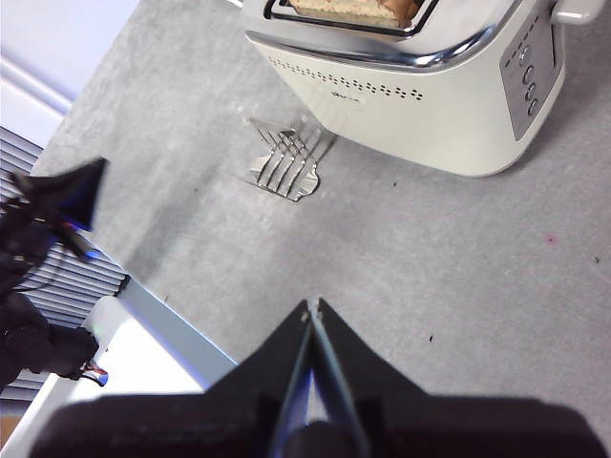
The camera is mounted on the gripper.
Tell me the sideways distance I'd have to cover to line up with the lever. In centimetres, please. Answer in a sentence.
The lateral offset of the lever from the gripper fingertips is 17.4cm right.

tell me up or down in the wrist image to point at the lever
Answer in a sentence.
In the camera picture, the jaws need to travel toward the lever by going up.

how much further does the gripper need to advance to be level with the toaster
In centimetres, please. Answer in a sentence.
For the fingertips to be even with the toaster, the arm must advance 20.7cm.

So is the toaster left of the fingers, or right of them? Answer in a sentence.
Relative to the gripper, the toaster is on the right.

How far is the lever in front of your fingers, counting only the direction they point (centimetres)? Answer in a sentence.
Only counting the approach direction, the lever is forward of the fingertip plane by 21.4cm.

image from the wrist: is it up or down to get on the toaster
Answer in a sentence.
For pointing at the toaster, the required shift in the wrist image is up.

